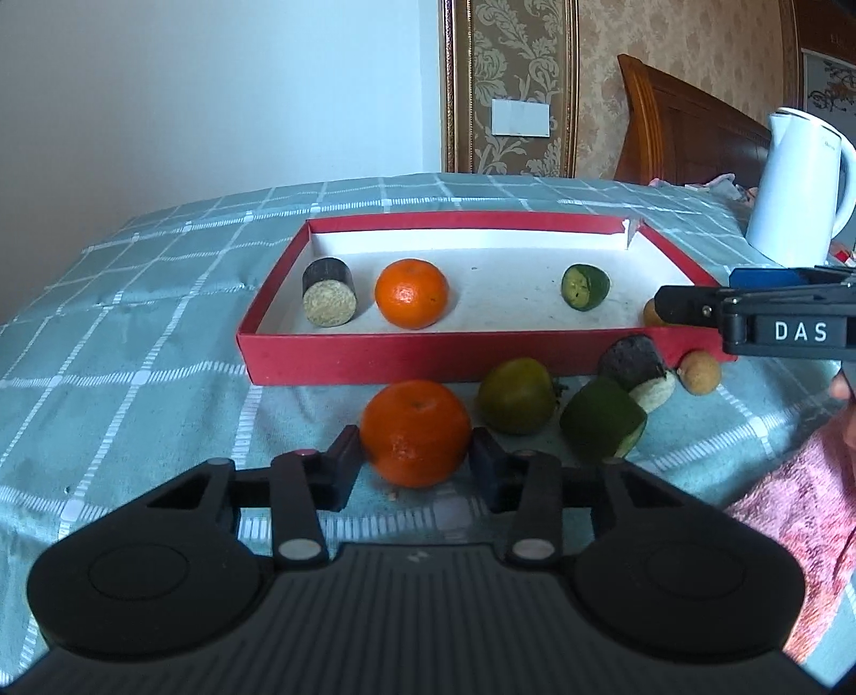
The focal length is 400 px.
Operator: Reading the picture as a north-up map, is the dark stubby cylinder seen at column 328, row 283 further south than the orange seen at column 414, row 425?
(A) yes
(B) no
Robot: (B) no
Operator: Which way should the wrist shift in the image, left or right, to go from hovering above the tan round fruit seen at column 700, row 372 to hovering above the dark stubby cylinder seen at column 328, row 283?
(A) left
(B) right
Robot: (A) left
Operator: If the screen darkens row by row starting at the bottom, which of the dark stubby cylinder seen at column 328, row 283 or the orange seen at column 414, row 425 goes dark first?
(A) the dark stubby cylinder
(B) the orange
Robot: (B) the orange
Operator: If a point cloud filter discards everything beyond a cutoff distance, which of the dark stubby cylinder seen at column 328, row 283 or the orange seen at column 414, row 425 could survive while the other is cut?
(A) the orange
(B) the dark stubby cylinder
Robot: (A) the orange
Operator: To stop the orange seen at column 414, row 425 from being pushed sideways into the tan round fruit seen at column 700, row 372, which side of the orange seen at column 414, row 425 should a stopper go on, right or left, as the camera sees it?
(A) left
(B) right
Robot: (B) right
